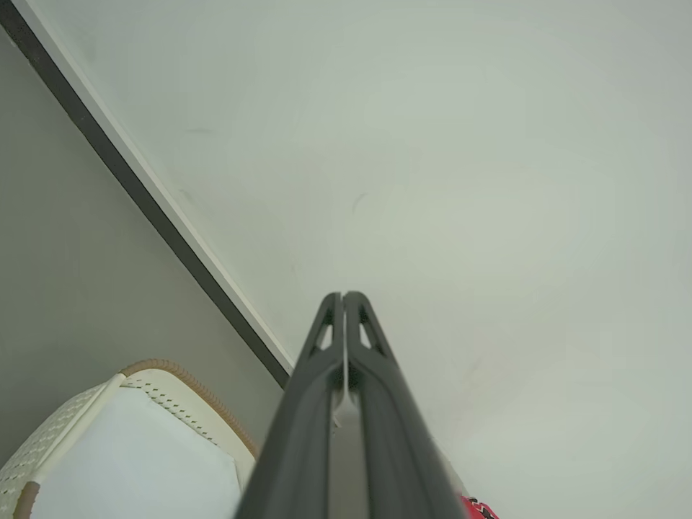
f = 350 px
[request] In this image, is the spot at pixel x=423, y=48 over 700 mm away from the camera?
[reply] no
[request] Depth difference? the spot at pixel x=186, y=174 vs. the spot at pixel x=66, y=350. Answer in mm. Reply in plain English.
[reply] Just about 147 mm.
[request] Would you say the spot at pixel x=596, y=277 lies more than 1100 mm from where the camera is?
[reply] no
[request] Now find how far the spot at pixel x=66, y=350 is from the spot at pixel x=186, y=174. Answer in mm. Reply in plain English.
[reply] approx 322 mm
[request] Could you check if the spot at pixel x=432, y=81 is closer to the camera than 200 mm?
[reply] no
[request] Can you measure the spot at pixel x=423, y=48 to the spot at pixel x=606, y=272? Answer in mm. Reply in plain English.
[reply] approx 459 mm
